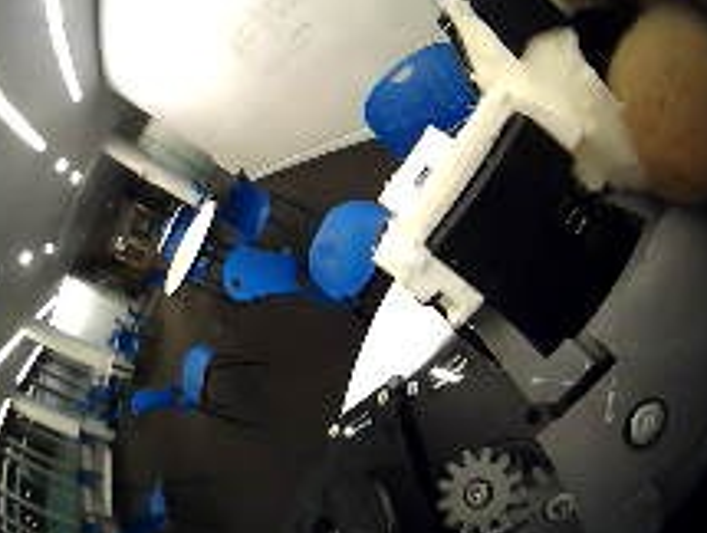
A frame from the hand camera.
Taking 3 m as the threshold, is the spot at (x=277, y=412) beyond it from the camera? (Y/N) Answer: N
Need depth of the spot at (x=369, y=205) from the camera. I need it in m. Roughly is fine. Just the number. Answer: 1.2
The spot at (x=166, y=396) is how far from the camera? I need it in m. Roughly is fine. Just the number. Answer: 1.3
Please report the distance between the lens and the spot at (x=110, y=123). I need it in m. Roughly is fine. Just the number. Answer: 2.7
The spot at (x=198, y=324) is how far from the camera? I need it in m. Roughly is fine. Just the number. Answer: 2.9
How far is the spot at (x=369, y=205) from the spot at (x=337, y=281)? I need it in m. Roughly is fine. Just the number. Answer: 0.4
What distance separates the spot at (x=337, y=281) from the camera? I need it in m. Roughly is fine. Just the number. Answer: 1.1
